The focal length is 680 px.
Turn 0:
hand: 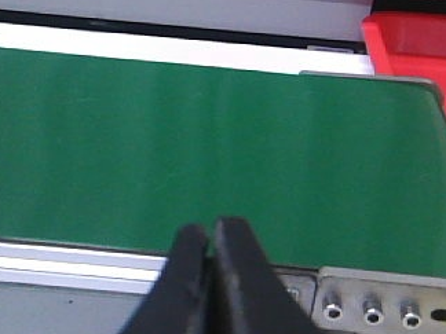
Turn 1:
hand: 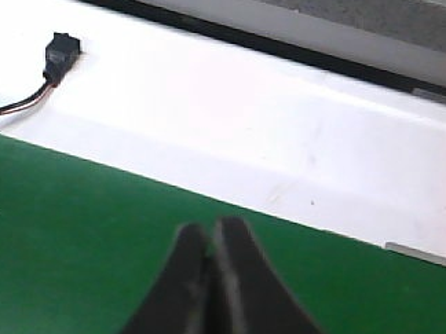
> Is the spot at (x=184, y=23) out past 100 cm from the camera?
No
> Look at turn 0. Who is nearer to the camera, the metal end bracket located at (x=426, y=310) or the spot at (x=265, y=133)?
Looks like the metal end bracket located at (x=426, y=310).
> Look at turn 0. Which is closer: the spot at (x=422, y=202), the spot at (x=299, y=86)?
It looks like the spot at (x=422, y=202) is nearer.
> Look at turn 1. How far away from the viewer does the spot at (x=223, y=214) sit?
It's roughly 35.2 cm from the lens.
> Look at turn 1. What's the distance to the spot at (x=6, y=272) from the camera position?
It's 32.4 cm away.
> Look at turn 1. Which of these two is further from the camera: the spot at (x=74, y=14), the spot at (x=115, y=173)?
That's the spot at (x=74, y=14).
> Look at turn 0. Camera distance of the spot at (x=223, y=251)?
10.2 cm.
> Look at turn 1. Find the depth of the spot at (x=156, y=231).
34.3 cm, roughly.
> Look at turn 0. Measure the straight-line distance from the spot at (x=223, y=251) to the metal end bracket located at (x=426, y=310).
About 17.9 cm apart.
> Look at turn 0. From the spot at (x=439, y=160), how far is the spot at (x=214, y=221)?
Just about 11.7 cm.
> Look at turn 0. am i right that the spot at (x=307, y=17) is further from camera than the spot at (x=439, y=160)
Yes
